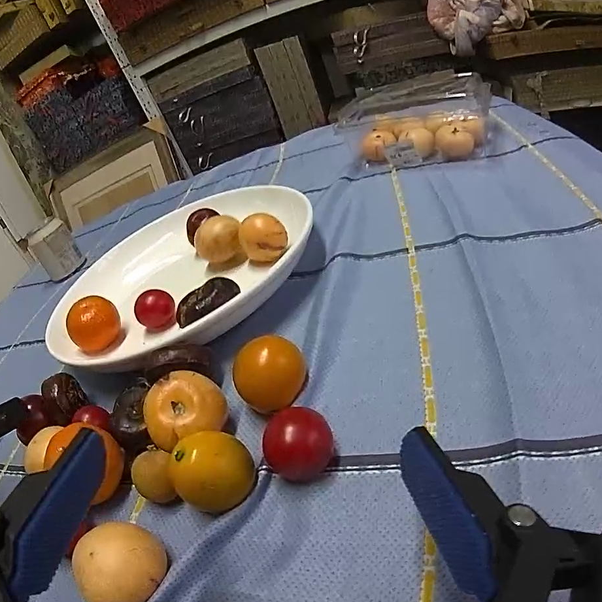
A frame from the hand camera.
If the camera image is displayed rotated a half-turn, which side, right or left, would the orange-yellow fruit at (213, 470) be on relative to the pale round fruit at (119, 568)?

Left.

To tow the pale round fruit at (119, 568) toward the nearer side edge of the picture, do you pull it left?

Yes.

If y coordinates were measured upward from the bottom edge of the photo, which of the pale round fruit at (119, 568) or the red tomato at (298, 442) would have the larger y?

The red tomato.

